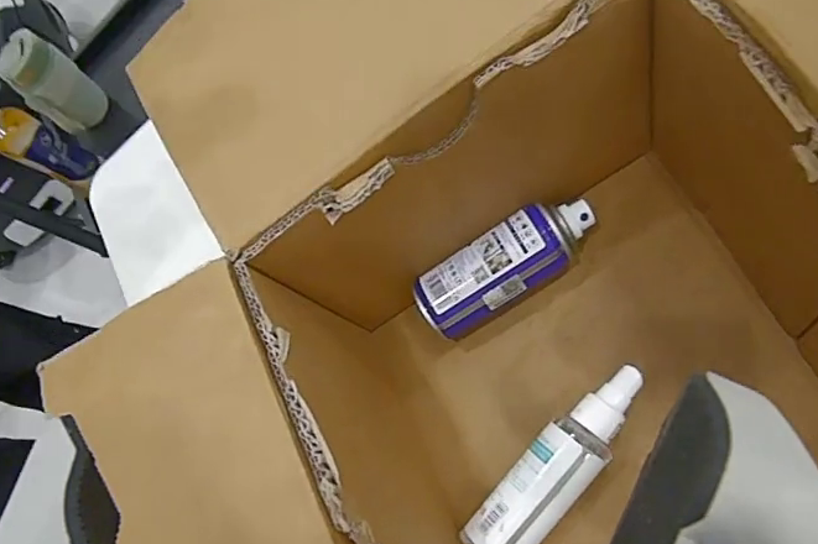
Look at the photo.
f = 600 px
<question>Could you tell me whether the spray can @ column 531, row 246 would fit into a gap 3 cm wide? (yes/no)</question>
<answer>No.</answer>
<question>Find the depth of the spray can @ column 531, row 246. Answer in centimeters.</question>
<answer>Roughly 34.7 cm.</answer>
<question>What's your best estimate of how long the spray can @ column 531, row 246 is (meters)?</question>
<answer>Approximately 0.119 m.</answer>
